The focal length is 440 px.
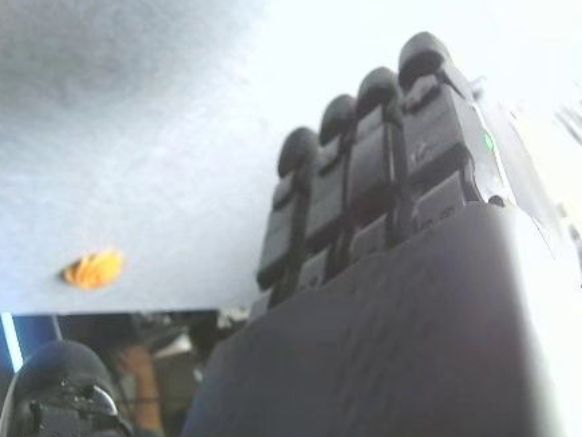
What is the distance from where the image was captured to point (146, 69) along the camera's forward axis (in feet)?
0.667

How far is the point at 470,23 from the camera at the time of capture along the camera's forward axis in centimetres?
29.8

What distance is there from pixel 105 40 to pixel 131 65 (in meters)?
0.018

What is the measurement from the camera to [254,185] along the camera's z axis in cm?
35.9

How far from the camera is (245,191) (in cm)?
35.9

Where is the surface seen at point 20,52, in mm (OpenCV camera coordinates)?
(-101, -62, 167)

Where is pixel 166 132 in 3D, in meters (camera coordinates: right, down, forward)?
(-0.070, -0.048, 0.248)

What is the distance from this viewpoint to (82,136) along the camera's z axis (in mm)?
221

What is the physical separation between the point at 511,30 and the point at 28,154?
1.121 ft

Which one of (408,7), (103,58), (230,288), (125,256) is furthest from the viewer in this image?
(230,288)

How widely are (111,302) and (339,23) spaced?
34.3 cm

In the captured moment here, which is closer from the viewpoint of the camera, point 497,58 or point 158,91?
point 158,91

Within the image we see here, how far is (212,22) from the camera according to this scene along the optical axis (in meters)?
0.197

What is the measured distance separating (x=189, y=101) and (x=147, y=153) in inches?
1.74

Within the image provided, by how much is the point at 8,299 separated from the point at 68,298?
0.175ft

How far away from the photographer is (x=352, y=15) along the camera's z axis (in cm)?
23.6

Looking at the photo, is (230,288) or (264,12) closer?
(264,12)

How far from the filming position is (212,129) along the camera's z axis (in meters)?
0.265

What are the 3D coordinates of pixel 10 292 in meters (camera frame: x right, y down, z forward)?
(-0.205, 0.054, 0.326)

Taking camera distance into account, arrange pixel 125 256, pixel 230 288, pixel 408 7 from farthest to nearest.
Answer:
1. pixel 230 288
2. pixel 125 256
3. pixel 408 7

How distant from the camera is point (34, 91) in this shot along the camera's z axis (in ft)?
0.609

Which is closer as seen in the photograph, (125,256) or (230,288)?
(125,256)

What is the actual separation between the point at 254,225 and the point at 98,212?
17.8 cm
